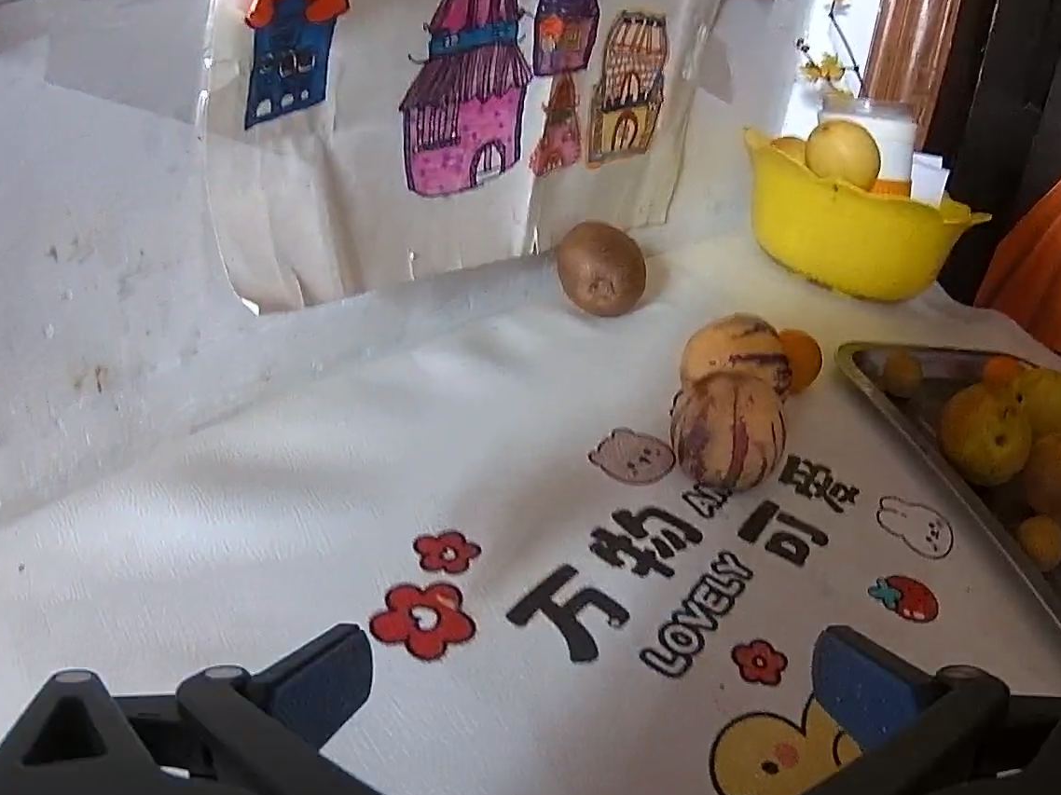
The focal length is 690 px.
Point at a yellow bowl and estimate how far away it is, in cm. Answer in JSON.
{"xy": [883, 248], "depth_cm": 46.8}
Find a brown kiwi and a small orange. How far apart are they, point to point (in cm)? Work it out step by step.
Brown kiwi: pixel (603, 269), depth: about 37.4 cm
Small orange: pixel (806, 340), depth: about 36.0 cm
Gap across the image: about 11.7 cm
Depth gap = 37.4 - 36.0 = 1.4 cm
Total distance = sqrt(gap across the image^2 + depth gap^2) = sqrt(11.7^2 + 1.4^2) = 11.8 cm
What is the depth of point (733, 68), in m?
0.480
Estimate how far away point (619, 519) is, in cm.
25.6
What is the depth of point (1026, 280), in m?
0.799
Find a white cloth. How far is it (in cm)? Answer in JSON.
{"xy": [261, 530], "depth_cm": 21.4}
